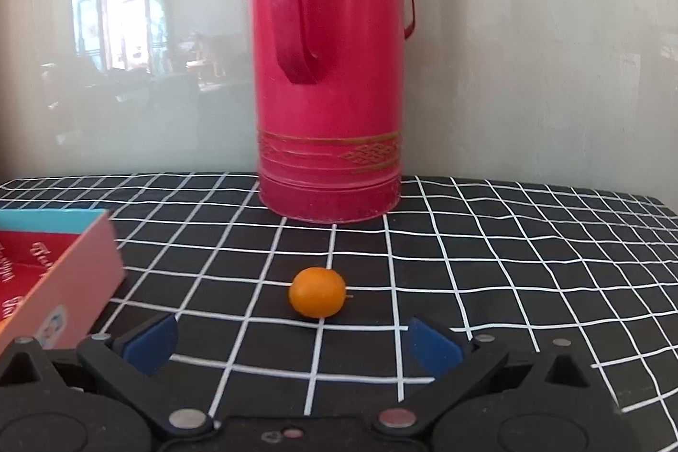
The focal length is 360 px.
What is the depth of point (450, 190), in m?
0.36
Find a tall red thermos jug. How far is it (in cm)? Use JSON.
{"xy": [330, 31], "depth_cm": 23.4}
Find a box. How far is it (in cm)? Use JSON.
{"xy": [62, 267], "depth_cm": 17.1}
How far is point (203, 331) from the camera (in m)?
0.20
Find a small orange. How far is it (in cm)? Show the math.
Pixel: (317, 291)
Endpoints: (288, 292), (345, 292)
Apparent span = 345 - 288 = 57 px
Physical span ≈ 3.3 cm
Distance = focal length × physical span / apparent span = 360 × 3.3 / 57 = 20.8 cm
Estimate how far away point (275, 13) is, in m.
0.21
